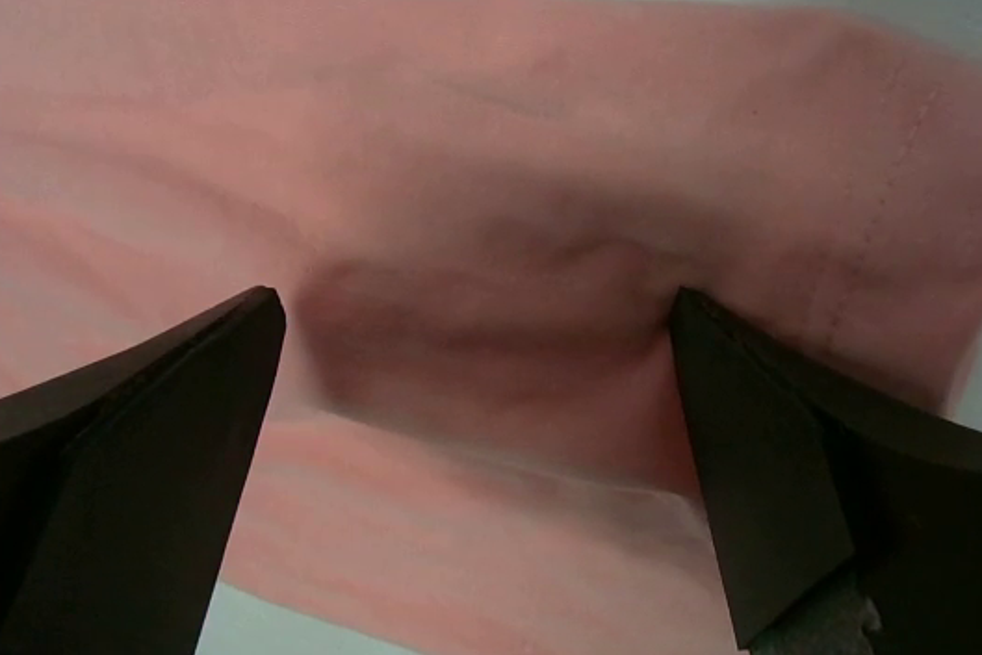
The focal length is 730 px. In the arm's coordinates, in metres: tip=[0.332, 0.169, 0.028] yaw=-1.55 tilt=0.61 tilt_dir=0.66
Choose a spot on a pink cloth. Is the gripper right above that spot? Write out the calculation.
Pink cloth: pixel (476, 184)
Spot straight below the gripper: (505, 274)
Offset right in the picture ~ -0.007 m
Offset up in the picture ~ 0.020 m
Picture right, in the arm's axes = (cos(yaw), sin(yaw)) = (cos(-1.55), sin(-1.55)) = (0.021, -1.000)
Picture up, in the arm's axes = (-sin(yaw), cos(yaw)) = (1.000, 0.021)
Move = offset right * picture right + offset up * picture up = -0.007 * (0.021, -1.000) + 0.020 * (1.000, 0.021) = (0.020, 0.007) m
Target = tip + move = (0.332, 0.169) + (0.020, 0.007) = (0.352, 0.176) m
Length of the move = sqrt(0.020**2 + 0.007**2) = 0.021 m
Lined up (within 0.02 m)? 0.021 >= 0.02, so no
